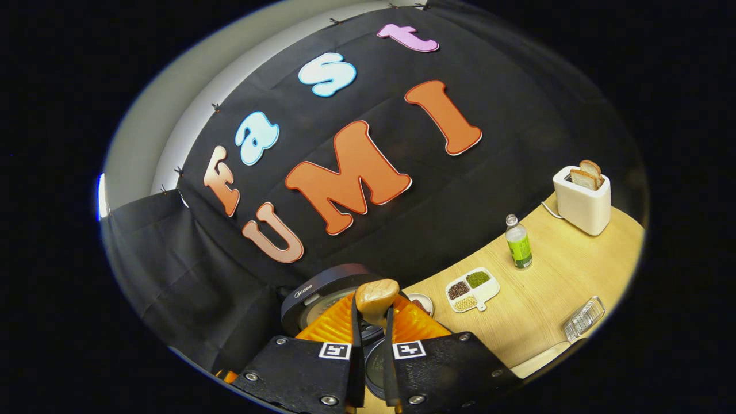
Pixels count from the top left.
<question>Estimate the camera's range to the green-labelled bottle @ <518, 242>.
(A) 71 cm (B) 9 cm (C) 36 cm (D) 18 cm</question>
<answer>(C) 36 cm</answer>
<question>How much distance separates the camera from pixel <317, 334>?
(A) 16 cm (B) 8 cm</question>
<answer>(B) 8 cm</answer>
<question>In terms of distance from the camera, does pixel <366, 253> exceed pixel <445, 140>?
(A) No (B) Yes</question>
<answer>(B) Yes</answer>
<question>Measure the straight-line distance from pixel <456, 265> to the green-labelled bottle @ <518, 242>.
(A) 8 cm (B) 33 cm (C) 17 cm</question>
<answer>(B) 33 cm</answer>
<question>Say whether pixel <455, 277> is located less than 30 cm from the camera that shot this.
(A) Yes (B) No</question>
<answer>(B) No</answer>
<question>Give the depth of pixel <456, 265> relative to the camera.
(A) 91 cm (B) 128 cm (C) 64 cm (D) 46 cm</question>
<answer>(C) 64 cm</answer>
<question>Estimate the distance between the camera and pixel <447, 220>.
(A) 63 cm (B) 127 cm (C) 32 cm</question>
<answer>(A) 63 cm</answer>
